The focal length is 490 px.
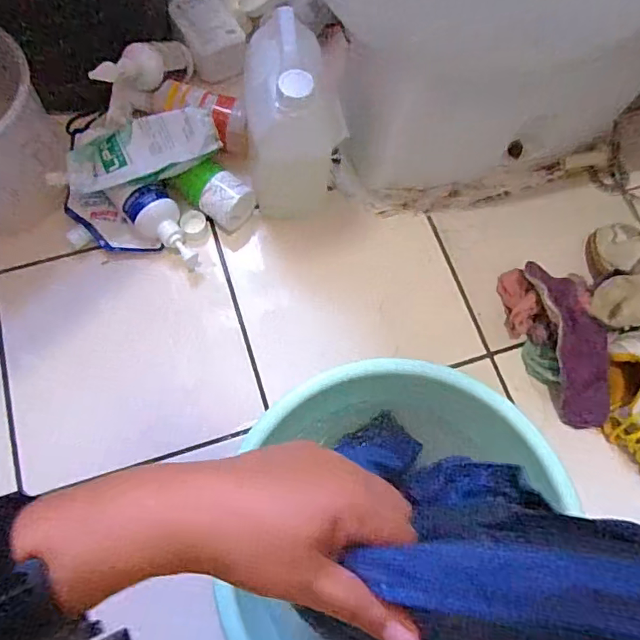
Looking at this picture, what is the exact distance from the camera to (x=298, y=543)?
233 millimetres

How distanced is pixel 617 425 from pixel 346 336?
36.5 centimetres

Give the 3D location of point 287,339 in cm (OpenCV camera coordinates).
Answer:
(-4.8, 2.9, 71.5)

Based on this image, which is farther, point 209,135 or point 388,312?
point 388,312

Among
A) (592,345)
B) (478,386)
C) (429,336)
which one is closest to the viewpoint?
(478,386)

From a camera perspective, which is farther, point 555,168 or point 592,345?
point 555,168

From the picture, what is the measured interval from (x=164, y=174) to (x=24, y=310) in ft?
0.85

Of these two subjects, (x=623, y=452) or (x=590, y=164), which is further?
(x=590, y=164)

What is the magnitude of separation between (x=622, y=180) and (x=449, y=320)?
371mm

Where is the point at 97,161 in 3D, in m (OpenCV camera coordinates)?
(-0.291, -0.206, 0.635)

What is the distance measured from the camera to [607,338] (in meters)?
0.62

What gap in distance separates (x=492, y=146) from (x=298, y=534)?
0.67 meters

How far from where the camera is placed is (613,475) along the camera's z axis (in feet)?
2.11

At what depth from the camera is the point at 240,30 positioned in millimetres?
780

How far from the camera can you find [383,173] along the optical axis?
731mm

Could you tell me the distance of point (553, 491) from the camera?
0.51 m

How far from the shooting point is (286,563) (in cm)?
23.0

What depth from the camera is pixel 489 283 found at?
2.354ft

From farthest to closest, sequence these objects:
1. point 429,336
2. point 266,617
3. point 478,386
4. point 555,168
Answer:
1. point 555,168
2. point 429,336
3. point 478,386
4. point 266,617

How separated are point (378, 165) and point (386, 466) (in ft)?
1.40

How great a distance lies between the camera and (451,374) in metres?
0.54

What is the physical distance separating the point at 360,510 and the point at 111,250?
561 mm

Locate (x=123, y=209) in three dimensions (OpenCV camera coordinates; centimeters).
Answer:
(-26.6, -14.9, 65.9)
